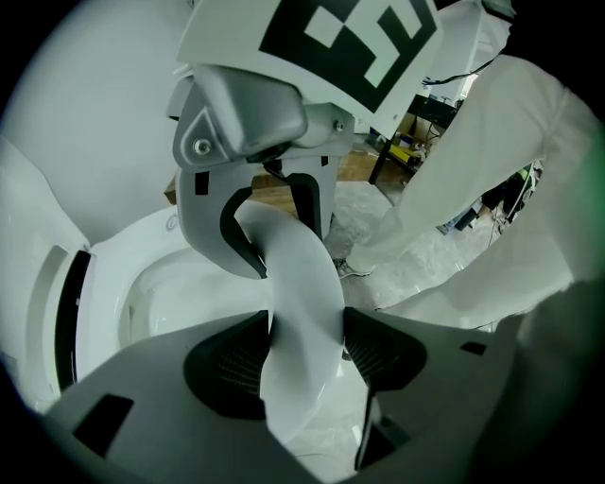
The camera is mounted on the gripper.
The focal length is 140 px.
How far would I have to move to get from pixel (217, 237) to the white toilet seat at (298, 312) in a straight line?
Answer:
Straight line: 6.6 cm.
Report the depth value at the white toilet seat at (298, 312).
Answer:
8.6 cm or so.
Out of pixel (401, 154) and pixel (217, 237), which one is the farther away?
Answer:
Looks like pixel (401, 154).
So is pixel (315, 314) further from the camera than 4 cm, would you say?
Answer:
Yes.
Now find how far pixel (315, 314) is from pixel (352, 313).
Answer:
Looks like 2.3 cm.
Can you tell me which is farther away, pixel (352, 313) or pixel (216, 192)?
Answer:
My answer is pixel (352, 313).
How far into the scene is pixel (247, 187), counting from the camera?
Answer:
Close to 6.9 cm.
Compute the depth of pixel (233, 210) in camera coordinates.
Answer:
I'd say 7.3 cm.
